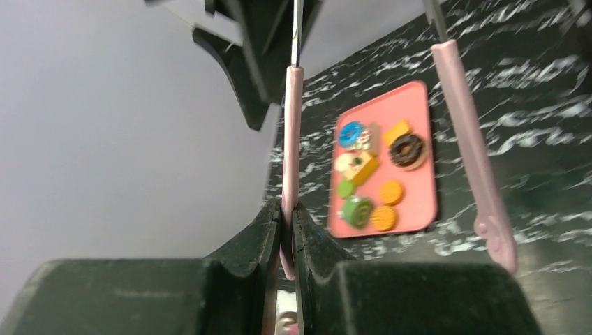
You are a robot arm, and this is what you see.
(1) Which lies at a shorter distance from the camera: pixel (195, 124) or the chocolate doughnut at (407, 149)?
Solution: The chocolate doughnut at (407, 149) is nearer.
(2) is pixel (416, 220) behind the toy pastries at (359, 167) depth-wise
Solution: No
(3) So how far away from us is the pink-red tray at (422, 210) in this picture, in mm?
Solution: Estimated at 502mm.
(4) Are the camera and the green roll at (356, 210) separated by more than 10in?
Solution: Yes
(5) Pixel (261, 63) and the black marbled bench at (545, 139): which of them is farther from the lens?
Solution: That would be the black marbled bench at (545, 139).
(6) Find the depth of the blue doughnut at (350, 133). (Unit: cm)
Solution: Depth: 66.3cm.
